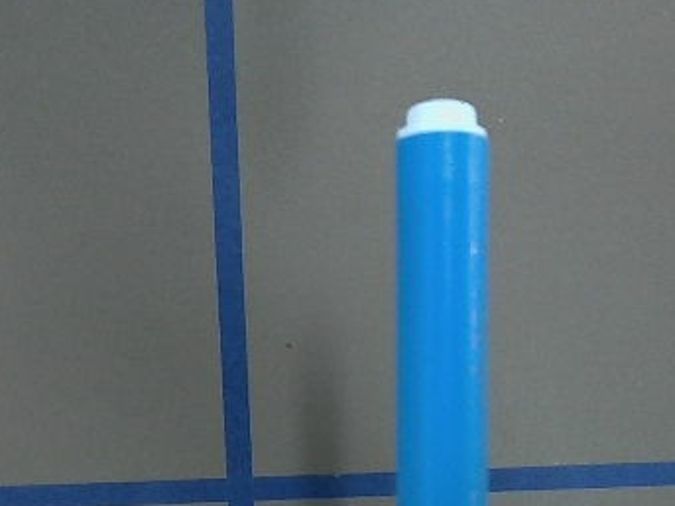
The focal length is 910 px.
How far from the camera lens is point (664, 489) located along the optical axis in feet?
1.162

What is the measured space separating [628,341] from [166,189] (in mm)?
185

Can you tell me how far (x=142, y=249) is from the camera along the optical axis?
34.2cm

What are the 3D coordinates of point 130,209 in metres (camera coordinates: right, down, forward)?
(-0.076, -0.016, 0.340)

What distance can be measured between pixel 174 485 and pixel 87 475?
0.034 meters

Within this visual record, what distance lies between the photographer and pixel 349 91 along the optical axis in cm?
33.4

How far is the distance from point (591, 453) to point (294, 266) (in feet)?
0.452

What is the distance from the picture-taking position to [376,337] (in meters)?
0.346

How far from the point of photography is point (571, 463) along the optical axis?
0.353 metres

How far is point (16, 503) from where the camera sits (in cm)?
35.5

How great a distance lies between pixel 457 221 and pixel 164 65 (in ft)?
0.734

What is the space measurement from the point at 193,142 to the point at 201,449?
118 mm

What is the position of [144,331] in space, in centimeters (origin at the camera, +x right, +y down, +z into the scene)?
(-7.3, 3.0, 34.6)

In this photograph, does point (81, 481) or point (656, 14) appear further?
point (81, 481)

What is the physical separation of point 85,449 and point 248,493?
6.5 centimetres

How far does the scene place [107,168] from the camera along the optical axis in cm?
33.7

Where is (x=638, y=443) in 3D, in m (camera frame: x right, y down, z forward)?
(0.118, 0.075, 0.352)

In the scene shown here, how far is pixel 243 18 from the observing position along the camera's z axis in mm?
330

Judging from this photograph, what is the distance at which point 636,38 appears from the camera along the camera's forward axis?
0.331 metres
